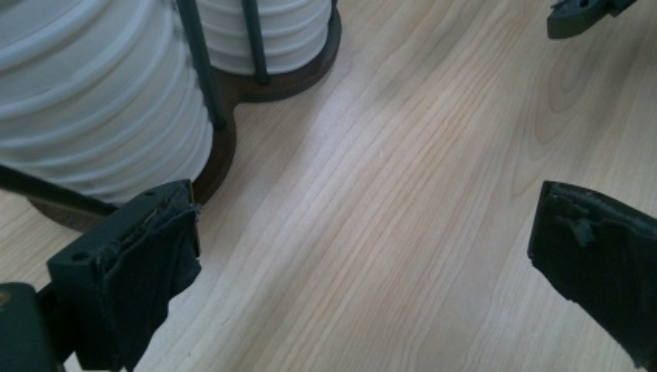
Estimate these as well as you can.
**Question:** i need the depth for the spot at [118, 137]
I need it in meters. Round it.
**Answer:** Around 0.11m

**Question:** Estimate the camera's range to the spot at [124, 180]. I need it in meters. Round it.
**Answer:** Around 0.13m

**Question:** What distance is there between the spot at [447, 287] and the spot at [346, 307] in meters? Round it.
**Answer:** Around 0.05m

